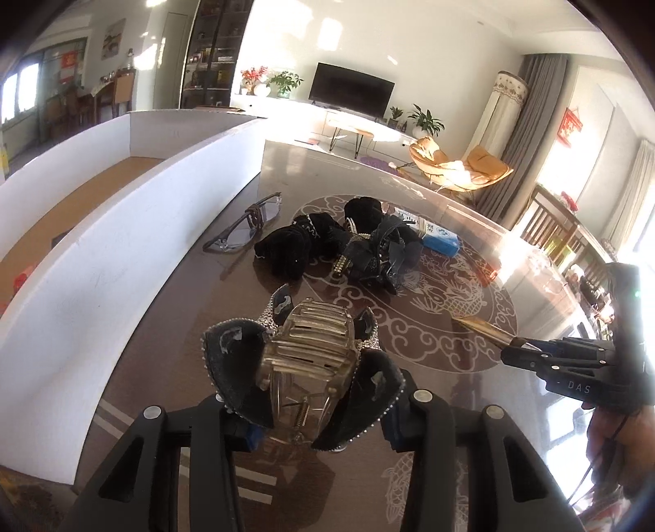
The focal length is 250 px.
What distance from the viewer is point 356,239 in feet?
0.811

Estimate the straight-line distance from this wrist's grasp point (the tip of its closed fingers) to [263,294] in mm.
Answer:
108

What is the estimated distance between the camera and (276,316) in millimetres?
113

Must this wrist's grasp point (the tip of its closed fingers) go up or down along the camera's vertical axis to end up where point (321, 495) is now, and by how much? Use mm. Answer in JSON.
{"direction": "down", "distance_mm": 100}

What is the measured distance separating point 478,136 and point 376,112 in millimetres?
1210

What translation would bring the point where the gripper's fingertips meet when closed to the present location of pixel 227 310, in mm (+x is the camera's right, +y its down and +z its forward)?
(-78, -12, 70)

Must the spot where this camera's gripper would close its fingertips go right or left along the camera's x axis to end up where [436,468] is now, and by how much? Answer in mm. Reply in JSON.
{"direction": "right", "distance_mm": 30}

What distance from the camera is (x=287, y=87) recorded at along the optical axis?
2.288 meters

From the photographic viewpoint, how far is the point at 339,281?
26.0 centimetres

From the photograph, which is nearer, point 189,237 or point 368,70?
point 189,237

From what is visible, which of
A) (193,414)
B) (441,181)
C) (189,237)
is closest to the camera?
(193,414)

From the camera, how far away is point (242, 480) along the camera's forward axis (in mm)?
115

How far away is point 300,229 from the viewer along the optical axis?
24.3 centimetres

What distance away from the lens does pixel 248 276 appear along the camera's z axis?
23.3 centimetres

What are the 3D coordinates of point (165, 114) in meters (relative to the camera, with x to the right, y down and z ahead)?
(-0.286, -0.310, 0.317)

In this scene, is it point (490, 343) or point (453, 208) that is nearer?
point (490, 343)

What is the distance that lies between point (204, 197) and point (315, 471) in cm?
25.8

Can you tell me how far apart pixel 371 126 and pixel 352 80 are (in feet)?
2.068

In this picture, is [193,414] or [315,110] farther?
[315,110]

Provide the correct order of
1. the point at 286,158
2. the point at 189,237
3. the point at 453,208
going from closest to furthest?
the point at 189,237, the point at 286,158, the point at 453,208

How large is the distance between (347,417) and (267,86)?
10.948 feet

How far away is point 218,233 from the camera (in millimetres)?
263

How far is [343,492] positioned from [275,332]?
12.3cm

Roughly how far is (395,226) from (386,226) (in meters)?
0.010

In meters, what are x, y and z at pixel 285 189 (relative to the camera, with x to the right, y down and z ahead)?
(-0.056, -0.151, 0.380)

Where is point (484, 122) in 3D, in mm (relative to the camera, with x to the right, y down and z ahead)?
(1803, -1785, 1915)

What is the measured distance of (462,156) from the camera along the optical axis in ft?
7.849
